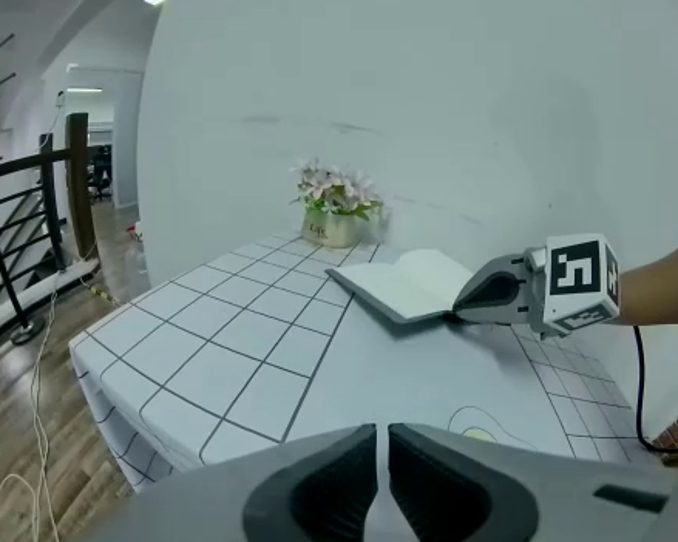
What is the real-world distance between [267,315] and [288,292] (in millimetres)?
63

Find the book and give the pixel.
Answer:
(399, 286)

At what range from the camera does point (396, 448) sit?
83 millimetres

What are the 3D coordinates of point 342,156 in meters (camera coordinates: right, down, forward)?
(0.003, -0.318, 0.636)

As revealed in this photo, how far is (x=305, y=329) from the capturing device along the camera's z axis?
0.274 metres

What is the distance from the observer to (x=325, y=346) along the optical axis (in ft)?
0.830

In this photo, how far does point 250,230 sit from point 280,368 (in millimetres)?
674

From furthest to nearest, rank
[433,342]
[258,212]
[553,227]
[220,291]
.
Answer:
1. [258,212]
2. [553,227]
3. [220,291]
4. [433,342]

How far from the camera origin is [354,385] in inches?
8.15

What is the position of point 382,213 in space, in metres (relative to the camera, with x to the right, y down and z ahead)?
(0.118, -0.163, 0.649)

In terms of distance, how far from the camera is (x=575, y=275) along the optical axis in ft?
0.500

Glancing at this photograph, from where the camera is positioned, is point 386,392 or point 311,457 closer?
point 311,457

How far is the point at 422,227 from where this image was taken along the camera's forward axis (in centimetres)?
62.1

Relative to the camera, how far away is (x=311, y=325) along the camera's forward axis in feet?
0.933

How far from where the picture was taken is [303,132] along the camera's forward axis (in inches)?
25.56

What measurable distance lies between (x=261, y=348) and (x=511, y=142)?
0.706m

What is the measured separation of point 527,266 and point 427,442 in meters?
0.247

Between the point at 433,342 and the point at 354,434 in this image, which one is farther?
the point at 433,342
